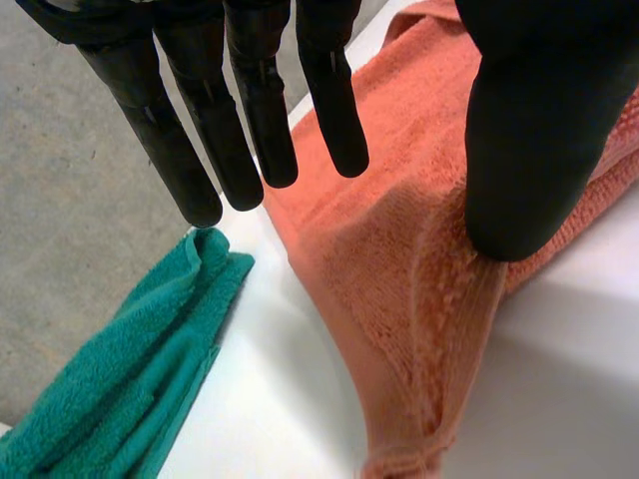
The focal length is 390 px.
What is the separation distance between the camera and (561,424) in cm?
9.2

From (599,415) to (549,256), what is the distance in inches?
1.95

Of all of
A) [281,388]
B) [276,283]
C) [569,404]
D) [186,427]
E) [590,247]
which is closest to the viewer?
[569,404]

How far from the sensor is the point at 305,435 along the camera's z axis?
0.144 meters

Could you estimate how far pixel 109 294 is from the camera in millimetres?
517

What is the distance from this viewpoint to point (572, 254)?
4.76 inches

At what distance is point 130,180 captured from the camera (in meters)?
0.516

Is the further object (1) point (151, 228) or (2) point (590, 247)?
(1) point (151, 228)

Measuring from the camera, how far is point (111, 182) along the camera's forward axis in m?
0.505

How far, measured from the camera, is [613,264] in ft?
0.360

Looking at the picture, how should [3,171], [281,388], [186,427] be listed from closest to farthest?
[281,388], [186,427], [3,171]

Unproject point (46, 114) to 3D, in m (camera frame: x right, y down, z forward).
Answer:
(-0.327, -0.154, 0.464)

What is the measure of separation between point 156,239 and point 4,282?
0.578ft

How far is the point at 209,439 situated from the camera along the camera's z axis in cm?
18.2

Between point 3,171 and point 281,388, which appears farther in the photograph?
point 3,171

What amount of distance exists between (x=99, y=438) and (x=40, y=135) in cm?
41.6

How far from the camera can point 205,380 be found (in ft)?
0.719

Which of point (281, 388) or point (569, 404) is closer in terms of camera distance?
point (569, 404)

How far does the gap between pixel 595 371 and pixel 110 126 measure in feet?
1.820

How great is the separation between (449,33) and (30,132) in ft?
1.544

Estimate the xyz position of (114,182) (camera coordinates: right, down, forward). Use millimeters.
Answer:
(-268, -79, 507)

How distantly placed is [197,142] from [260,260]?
1.106 ft

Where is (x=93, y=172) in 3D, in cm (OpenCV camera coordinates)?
(-28.8, -9.0, 49.4)
